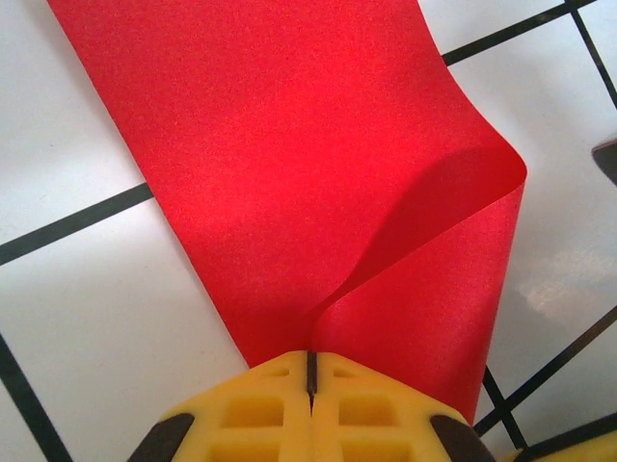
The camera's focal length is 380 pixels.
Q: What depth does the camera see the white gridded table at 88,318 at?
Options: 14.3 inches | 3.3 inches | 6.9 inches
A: 3.3 inches
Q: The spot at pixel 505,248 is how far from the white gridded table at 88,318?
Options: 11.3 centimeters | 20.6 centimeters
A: 11.3 centimeters
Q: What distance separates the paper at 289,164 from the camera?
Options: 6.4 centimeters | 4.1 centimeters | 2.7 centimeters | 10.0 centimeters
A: 10.0 centimeters
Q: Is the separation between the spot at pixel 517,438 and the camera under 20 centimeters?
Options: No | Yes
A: Yes
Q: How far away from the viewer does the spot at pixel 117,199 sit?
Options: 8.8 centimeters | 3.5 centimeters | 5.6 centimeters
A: 8.8 centimeters
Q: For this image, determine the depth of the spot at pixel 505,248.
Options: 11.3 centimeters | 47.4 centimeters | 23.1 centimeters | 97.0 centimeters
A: 11.3 centimeters
